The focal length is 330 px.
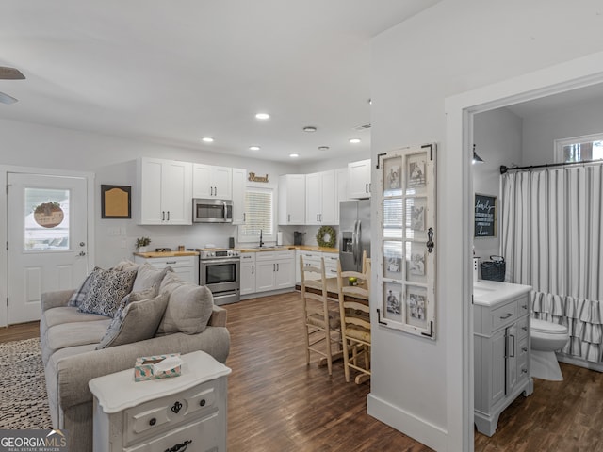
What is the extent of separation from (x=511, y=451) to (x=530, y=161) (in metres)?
3.34

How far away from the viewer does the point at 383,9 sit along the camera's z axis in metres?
2.12

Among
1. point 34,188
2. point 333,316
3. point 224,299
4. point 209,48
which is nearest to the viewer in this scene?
point 209,48

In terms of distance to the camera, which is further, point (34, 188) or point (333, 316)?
point (34, 188)

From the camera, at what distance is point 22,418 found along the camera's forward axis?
2340 millimetres

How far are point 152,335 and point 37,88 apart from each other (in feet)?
9.82

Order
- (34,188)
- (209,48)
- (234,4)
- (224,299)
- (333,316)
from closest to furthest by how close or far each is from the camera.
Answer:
(234,4) → (209,48) → (333,316) → (34,188) → (224,299)

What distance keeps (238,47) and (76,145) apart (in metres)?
3.70

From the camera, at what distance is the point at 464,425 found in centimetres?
192

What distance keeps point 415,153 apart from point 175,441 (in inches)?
81.6

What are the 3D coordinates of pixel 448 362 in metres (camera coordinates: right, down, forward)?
(0.87, 0.81, 1.99)

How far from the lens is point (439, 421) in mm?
2055

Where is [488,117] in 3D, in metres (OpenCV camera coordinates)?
(1.98, -1.15, 3.53)

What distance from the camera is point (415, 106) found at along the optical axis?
7.14ft

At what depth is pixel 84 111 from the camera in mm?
4051

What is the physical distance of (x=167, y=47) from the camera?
101 inches

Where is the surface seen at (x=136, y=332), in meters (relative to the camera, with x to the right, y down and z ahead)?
(-1.01, 0.65, 2.03)

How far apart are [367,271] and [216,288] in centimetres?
363

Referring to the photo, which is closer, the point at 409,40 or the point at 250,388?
the point at 409,40

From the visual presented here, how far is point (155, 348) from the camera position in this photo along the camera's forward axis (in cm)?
201

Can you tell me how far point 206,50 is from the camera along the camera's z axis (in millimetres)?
2627

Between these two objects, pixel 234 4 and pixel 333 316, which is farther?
pixel 333 316

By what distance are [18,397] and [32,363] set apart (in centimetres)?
78
